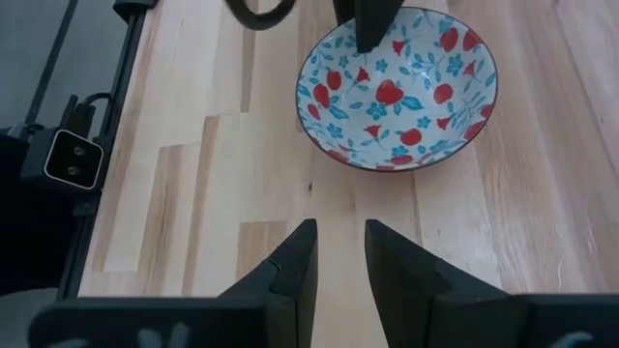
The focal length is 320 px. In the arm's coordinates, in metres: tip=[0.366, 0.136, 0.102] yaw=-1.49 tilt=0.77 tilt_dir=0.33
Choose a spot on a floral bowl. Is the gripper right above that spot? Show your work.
Floral bowl: pixel (397, 101)
Where the gripper would land: (364, 264)
Gap right in the picture ≈ 0.032 m
Gap up in the picture ≈ 0.116 m
Picture right, in the arm's axes = (cos(yaw), sin(yaw)) = (cos(-1.49), sin(-1.49)) = (0.081, -0.997)
Picture up, in the arm's axes = (-sin(yaw), cos(yaw)) = (0.997, 0.081)
Move = gap right · picture right + gap up · picture up = 0.032 · (0.081, -0.997) + 0.116 · (0.997, 0.081) = (0.118, -0.023) m
New position = tip + move = (0.366, 0.136) + (0.118, -0.023) = (0.484, 0.113) m
Length of the move = √(0.118² + (-0.023)²) = 0.120 m
Lined up (within 0.02 m)? 0.120 ≥ 0.02, so no
